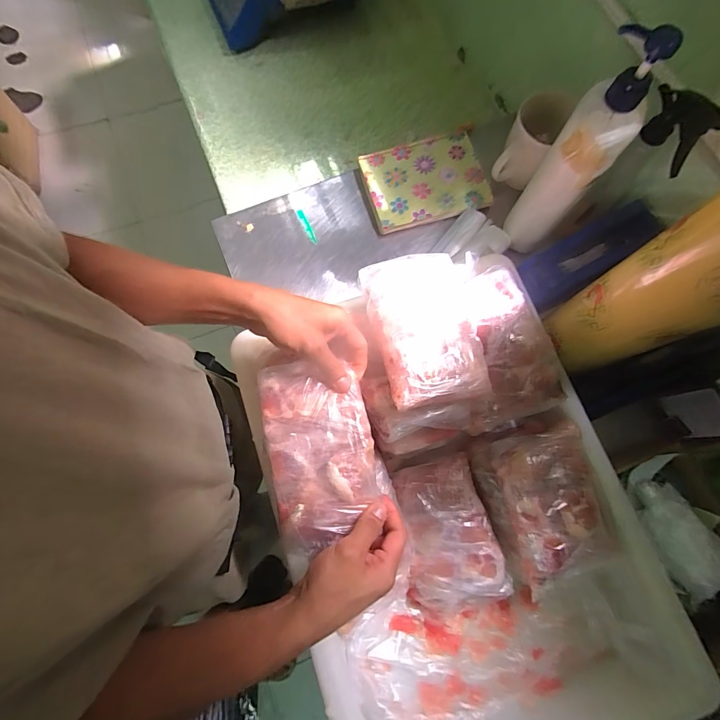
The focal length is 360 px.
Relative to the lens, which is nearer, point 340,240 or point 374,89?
point 340,240

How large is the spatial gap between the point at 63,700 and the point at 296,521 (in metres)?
0.197

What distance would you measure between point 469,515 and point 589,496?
0.147 metres

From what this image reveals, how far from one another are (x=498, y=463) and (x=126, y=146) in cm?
210.2

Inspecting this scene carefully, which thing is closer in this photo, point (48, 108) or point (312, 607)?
point (312, 607)

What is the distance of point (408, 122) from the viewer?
0.739 meters

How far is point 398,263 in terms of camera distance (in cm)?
45.2

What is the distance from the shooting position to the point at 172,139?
1695mm

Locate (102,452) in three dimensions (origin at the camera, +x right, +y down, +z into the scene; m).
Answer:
(-0.174, 0.063, 0.245)

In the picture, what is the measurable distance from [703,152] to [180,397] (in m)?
0.678

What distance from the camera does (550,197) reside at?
1.595ft

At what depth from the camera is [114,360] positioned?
0.915ft

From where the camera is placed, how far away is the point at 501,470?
454 mm

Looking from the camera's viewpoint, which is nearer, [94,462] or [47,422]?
[47,422]

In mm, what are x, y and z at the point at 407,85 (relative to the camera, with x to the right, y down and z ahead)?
(99, -569, 754)

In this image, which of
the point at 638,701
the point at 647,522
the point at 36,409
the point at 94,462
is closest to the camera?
the point at 36,409

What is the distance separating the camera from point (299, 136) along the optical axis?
718 mm

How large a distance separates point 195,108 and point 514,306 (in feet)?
2.410

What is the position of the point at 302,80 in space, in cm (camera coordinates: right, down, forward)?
(-12.0, -58.5, 76.0)

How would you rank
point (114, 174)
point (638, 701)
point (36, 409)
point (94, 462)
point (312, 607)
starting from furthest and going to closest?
point (114, 174) → point (638, 701) → point (312, 607) → point (94, 462) → point (36, 409)

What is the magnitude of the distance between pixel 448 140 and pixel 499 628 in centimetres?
75.3

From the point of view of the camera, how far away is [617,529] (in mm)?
445

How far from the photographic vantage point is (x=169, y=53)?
776mm
